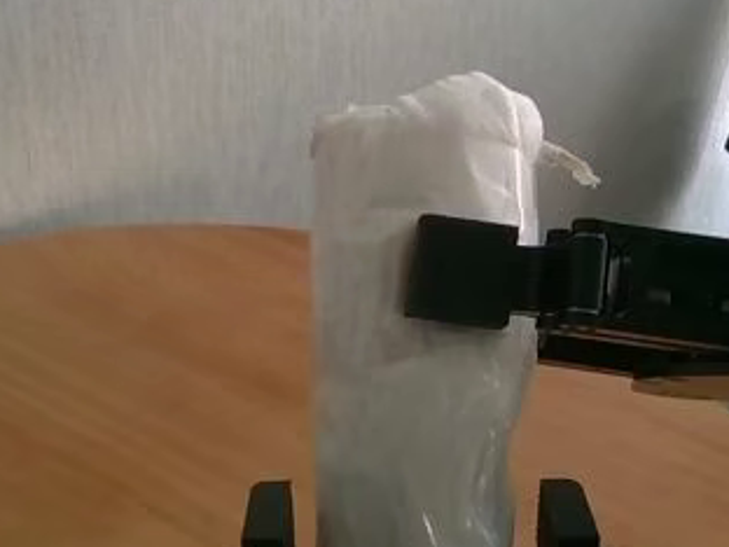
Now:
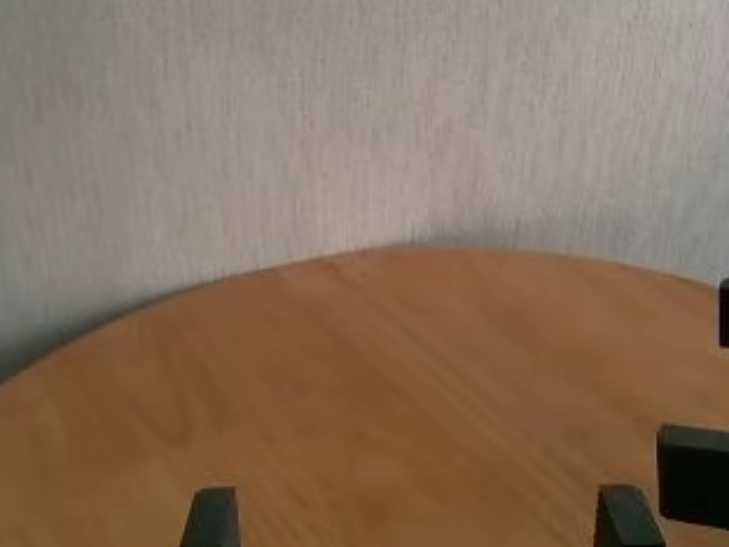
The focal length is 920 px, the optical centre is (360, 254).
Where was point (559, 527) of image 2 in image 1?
[161, 503]
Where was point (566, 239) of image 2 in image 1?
[145, 210]
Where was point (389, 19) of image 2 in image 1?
out of view
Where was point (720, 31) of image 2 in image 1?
out of view
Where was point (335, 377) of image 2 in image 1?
out of view
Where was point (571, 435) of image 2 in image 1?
[164, 406]
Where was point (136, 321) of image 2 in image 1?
out of view
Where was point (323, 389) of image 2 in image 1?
out of view
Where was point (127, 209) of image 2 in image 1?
out of view
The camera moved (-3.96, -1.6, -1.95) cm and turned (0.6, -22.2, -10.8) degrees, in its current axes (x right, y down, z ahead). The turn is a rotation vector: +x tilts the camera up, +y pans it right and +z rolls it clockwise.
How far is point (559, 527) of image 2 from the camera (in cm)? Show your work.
Same point in image 1: (161, 503)
Lens distortion: small
Corrected for the turn = (161, 503) rotated by (-0.6, 22.2, 10.8) degrees = (476, 502)
Disparity in x = 476 - 559 = -83 px
Pixels from centre = 476 - 360 = 116 px
Depth = (focal length * move right - pixels from centre * move ahead) / disparity = (920 * (-3.96) - 116 * (-1.95)) / (-83) = (-3643.2 - (-226.2)) / (-83) = -3417 / (-83) = 41.2 cm
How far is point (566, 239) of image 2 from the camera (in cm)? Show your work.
Same point in image 1: (145, 210)
Lens distortion: small
Corrected for the turn = (145, 210) rotated by (-0.6, 22.2, 10.8) degrees = (515, 215)
Disparity in x = 515 - 566 = -51 px
Pixels from centre = 515 - 360 = 155 px
Depth = (focal length * move right - pixels from centre * move ahead) / disparity = (920 * (-3.96) - 155 * (-1.95)) / (-51) = (-3643.2 - (-302.25)) / (-51) = -3340.95 / (-51) = 65.5 cm
